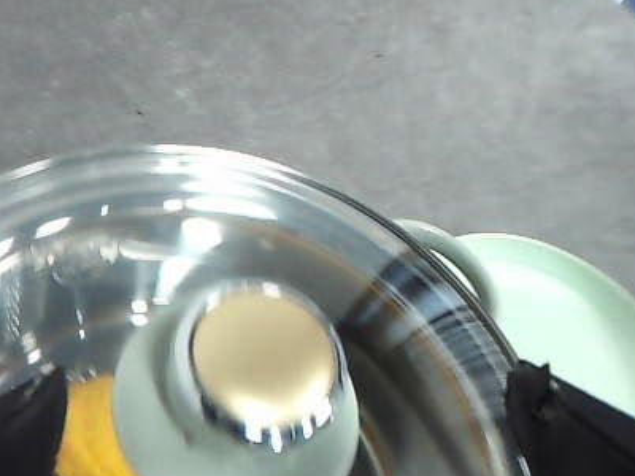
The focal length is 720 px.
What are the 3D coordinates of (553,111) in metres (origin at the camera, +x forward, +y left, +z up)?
(0.632, -0.203, 0.109)

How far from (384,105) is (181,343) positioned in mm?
413

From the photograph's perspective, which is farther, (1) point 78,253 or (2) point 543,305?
(2) point 543,305

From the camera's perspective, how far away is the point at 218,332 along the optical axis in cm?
18.8

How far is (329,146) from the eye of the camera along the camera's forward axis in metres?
0.519

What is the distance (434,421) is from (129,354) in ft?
0.464

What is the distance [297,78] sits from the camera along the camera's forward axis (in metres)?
0.553

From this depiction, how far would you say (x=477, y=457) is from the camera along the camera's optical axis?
0.911 ft

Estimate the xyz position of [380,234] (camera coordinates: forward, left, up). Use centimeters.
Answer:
(30.6, -2.7, 0.2)

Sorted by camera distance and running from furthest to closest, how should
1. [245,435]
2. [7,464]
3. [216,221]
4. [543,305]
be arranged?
[543,305]
[216,221]
[245,435]
[7,464]

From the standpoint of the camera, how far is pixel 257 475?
0.619 ft

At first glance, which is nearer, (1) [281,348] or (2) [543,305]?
(1) [281,348]

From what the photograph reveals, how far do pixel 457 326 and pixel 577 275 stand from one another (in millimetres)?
245

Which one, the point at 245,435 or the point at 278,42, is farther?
the point at 278,42

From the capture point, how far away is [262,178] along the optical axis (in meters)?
0.302

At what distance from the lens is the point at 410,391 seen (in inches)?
11.79

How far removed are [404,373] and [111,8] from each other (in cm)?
37.9

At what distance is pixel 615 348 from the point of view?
48.2 cm

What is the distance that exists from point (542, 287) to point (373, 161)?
0.479 feet

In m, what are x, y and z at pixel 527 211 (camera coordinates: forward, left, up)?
(0.544, -0.156, 0.019)

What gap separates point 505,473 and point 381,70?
15.53 inches

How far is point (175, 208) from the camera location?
298mm

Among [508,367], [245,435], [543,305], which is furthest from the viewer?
[543,305]
